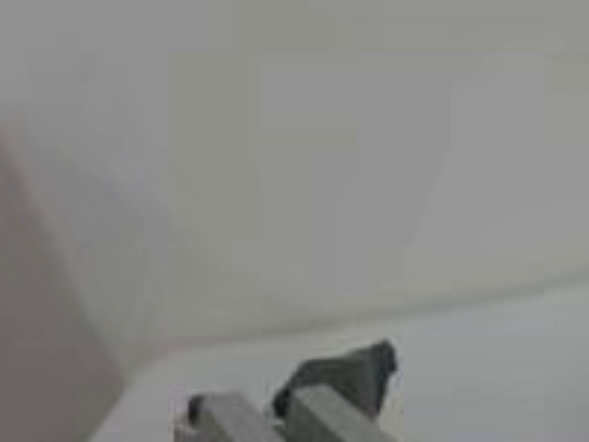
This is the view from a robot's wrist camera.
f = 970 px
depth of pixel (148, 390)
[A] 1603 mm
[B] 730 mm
B
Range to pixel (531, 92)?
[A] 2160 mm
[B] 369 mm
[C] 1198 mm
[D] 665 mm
D
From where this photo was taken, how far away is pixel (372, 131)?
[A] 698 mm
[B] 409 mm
A
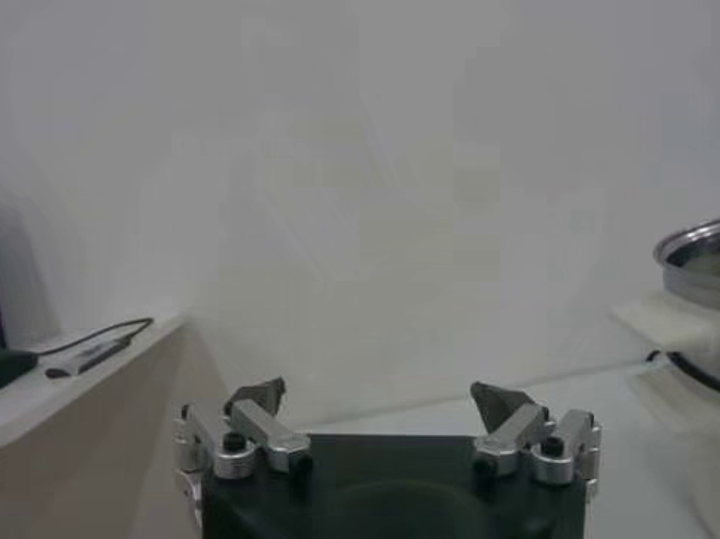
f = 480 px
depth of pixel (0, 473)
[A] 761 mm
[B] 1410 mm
A
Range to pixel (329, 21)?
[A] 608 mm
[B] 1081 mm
A
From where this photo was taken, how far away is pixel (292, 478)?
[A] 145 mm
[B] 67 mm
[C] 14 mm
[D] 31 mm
A
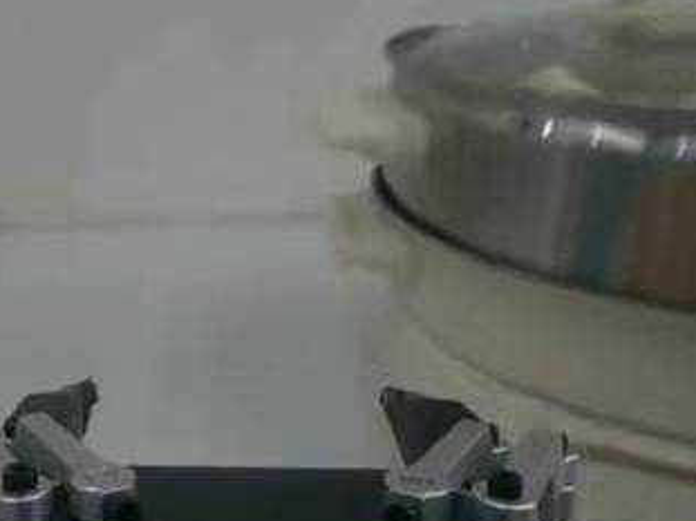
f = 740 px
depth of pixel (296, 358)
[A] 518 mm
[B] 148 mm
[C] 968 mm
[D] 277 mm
A
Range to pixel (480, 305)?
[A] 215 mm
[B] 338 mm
B
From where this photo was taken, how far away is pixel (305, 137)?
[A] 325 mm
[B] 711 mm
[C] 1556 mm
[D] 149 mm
B
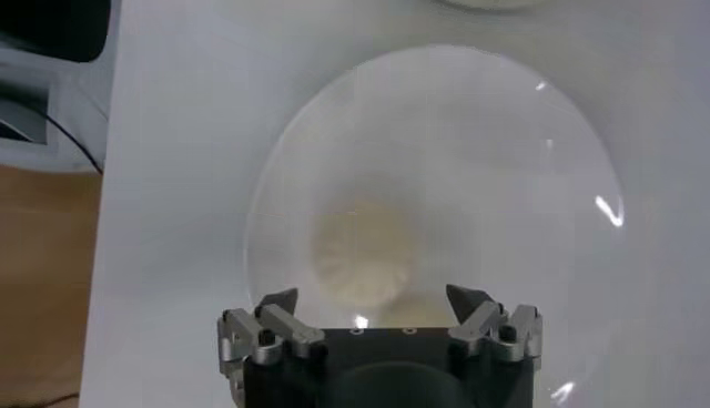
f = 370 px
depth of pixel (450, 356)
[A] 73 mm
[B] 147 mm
B
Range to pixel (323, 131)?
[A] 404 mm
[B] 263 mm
B
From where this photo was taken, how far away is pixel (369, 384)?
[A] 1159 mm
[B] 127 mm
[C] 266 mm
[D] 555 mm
B
